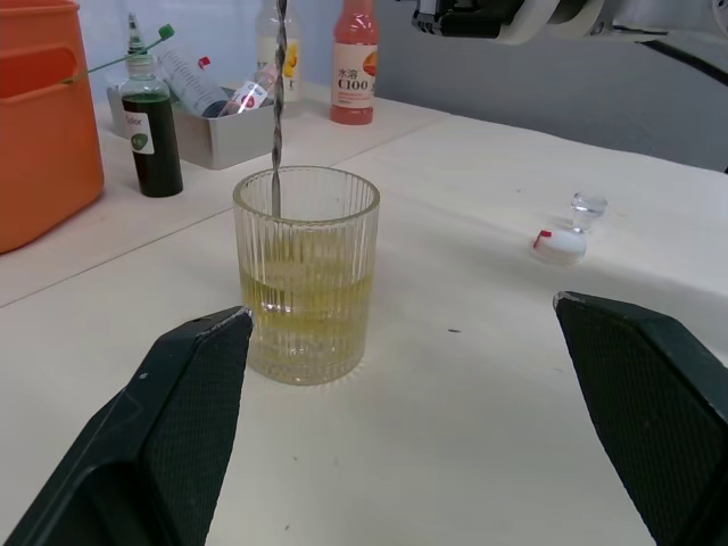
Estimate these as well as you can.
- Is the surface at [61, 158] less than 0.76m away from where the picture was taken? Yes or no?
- yes
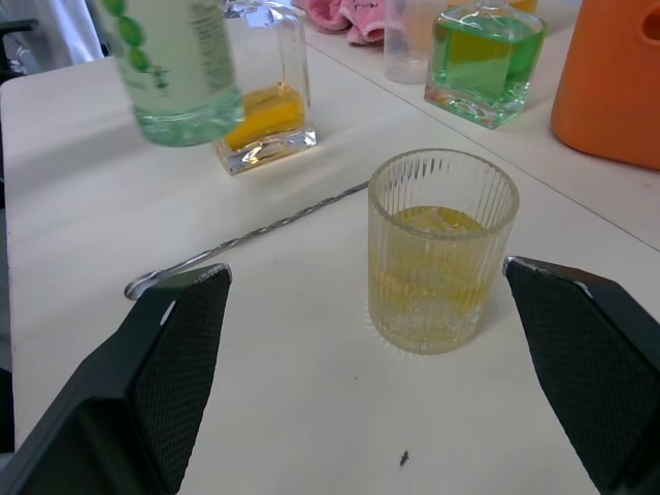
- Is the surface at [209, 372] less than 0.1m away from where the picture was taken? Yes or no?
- yes
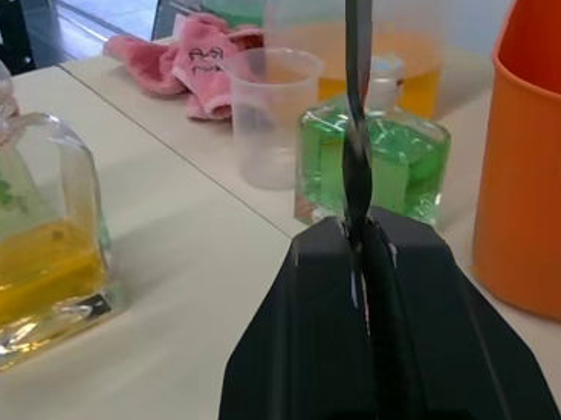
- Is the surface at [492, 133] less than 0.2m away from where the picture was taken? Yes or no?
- no
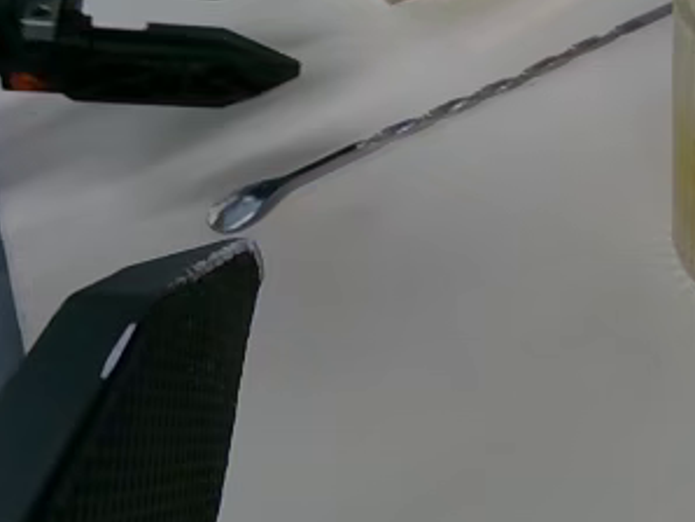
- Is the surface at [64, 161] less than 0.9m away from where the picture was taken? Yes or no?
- yes
